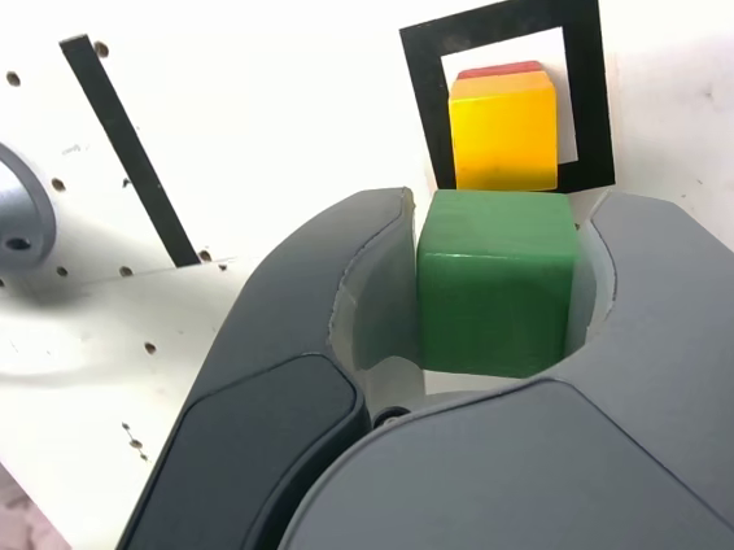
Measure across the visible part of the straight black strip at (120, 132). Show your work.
Physical span ~ 14.8 cm
Opposite edges: (72, 39), (188, 264)
Span in the image = sqrt((188 - 72)**2 + (264 - 39)**2) = 253 px
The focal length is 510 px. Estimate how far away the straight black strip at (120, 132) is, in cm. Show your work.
Distance = focal length * physical span / span in the image = 510 * 14.8 / 253 = 29.8 cm
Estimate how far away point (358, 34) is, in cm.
26.2
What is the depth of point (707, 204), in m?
0.278
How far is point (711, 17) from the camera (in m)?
0.237
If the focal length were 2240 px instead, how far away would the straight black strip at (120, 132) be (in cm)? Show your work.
Distance = focal length * physical span / span in the image = 2240 * 14.8 / 253 = 131.0 cm
